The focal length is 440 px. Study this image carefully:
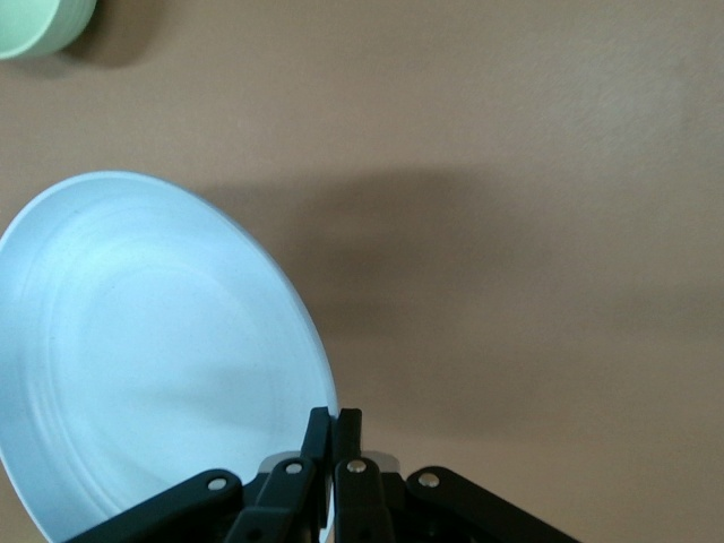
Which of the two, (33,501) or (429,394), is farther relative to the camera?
(429,394)

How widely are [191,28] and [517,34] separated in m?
0.213

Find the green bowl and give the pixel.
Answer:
(40,26)

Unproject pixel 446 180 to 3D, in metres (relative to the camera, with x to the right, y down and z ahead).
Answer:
(0.053, -0.061, 0.286)

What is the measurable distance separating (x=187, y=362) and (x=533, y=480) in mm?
259

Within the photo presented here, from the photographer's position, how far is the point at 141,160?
32.8 cm

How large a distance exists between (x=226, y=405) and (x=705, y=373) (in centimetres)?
29.6

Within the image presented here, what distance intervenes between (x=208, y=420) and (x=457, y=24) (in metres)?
0.263

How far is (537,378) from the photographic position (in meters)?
0.302

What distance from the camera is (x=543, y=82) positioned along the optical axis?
26.1 centimetres

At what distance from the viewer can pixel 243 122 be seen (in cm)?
30.4

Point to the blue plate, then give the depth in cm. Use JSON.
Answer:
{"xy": [147, 351], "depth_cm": 20.9}

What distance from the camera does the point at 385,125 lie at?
0.286 meters

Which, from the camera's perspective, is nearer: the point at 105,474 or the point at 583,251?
the point at 105,474

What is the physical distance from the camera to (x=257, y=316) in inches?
7.25

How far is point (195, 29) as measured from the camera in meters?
0.294

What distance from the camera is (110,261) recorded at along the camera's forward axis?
19.7 centimetres

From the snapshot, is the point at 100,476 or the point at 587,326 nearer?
the point at 100,476

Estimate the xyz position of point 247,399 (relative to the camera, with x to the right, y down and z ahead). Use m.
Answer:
(-0.054, 0.058, 0.200)
